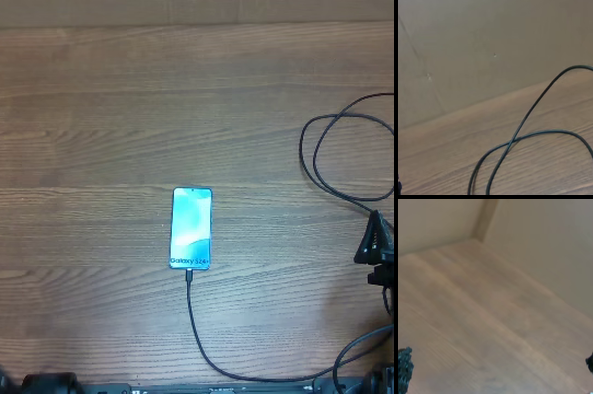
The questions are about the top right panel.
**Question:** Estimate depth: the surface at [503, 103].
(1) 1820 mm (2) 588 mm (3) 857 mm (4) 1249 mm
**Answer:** (2) 588 mm

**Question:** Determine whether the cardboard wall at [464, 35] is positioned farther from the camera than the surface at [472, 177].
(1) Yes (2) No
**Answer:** (1) Yes

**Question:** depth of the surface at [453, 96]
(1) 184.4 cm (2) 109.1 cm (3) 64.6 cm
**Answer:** (3) 64.6 cm

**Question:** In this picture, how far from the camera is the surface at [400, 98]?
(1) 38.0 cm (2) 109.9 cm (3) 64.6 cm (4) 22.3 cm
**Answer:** (3) 64.6 cm

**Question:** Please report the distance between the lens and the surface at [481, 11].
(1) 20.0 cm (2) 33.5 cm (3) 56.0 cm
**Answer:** (3) 56.0 cm

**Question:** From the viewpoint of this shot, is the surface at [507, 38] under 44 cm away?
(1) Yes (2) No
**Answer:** (2) No

